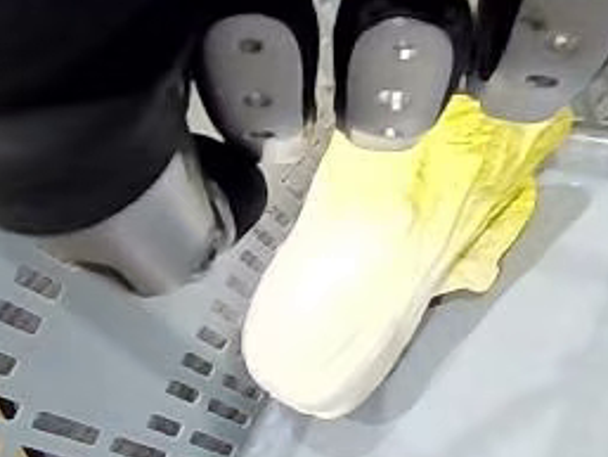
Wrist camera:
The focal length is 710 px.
Taking depth into account, what's the distance between point x=100, y=391 and point x=183, y=361? Answer in cm. Format: JSON
Answer:
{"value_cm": 4.2}
Let me know the depth of point x=3, y=280. Answer in cm. Format: JSON
Answer:
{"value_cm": 21.9}
Distance of point x=296, y=103 from the lens? Answer in cm. Format: JSON
Answer:
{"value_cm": 9.9}
Estimate the camera's range to point x=22, y=368. Answer in cm. Format: JSON
Answer:
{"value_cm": 23.7}
What's the z-distance of point x=100, y=391 from the camera? Answer in cm. Format: JSON
Answer:
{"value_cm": 26.7}
From where this photo was taken, how far away is point x=360, y=261? Answer in cm. Format: JSON
Answer:
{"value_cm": 30.6}
